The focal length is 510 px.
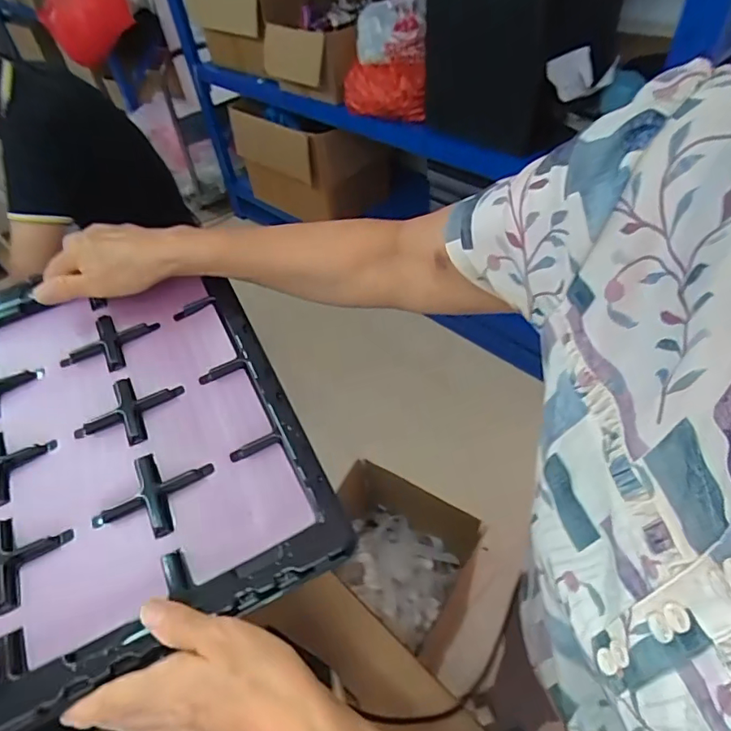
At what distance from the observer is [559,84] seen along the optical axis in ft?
3.725

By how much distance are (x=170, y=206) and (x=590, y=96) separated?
1.020 metres

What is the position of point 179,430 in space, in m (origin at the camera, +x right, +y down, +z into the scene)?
(-0.149, 0.052, 0.410)

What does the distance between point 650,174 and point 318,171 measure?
5.500 ft

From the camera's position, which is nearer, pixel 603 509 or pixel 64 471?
pixel 603 509

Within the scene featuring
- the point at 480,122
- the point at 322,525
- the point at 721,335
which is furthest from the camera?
the point at 480,122

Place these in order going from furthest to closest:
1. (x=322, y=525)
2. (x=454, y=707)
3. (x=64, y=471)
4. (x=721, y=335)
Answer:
(x=454, y=707), (x=64, y=471), (x=322, y=525), (x=721, y=335)

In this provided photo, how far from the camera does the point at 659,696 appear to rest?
0.790 feet

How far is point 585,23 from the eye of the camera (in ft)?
3.510

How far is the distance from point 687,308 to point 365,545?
2.968ft

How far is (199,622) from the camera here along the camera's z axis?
0.293m

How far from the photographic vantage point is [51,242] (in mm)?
1001

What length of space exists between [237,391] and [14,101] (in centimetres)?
92.8

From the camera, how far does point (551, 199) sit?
0.303 metres

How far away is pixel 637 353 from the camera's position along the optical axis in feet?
0.869

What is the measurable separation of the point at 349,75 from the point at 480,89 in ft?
1.639

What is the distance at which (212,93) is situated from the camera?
2062 mm

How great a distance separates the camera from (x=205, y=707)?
0.268 meters

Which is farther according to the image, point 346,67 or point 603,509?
point 346,67

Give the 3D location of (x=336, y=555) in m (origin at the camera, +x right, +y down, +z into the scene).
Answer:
(-0.019, 0.127, 0.341)

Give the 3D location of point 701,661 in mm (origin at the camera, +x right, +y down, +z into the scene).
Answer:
(145, 128, 222)

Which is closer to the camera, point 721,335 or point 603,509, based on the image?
point 721,335

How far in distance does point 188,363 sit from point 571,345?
311 mm
